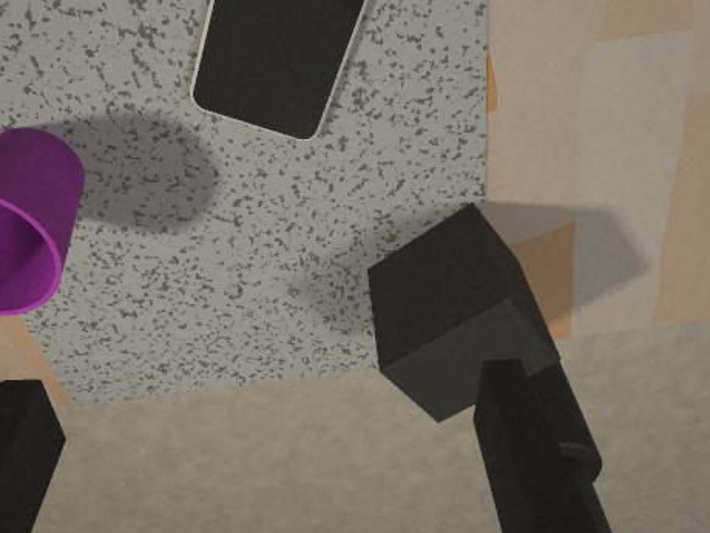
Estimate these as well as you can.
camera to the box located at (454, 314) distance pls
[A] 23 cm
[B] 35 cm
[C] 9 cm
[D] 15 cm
[B] 35 cm
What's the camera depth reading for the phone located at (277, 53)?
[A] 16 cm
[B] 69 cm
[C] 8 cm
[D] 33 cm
[D] 33 cm
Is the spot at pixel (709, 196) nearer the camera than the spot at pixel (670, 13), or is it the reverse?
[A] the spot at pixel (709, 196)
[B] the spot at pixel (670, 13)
[B] the spot at pixel (670, 13)
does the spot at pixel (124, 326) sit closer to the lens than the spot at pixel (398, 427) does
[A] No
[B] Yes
[B] Yes
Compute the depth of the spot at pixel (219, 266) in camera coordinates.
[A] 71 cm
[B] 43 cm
[B] 43 cm
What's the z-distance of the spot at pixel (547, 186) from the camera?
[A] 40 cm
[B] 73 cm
[A] 40 cm
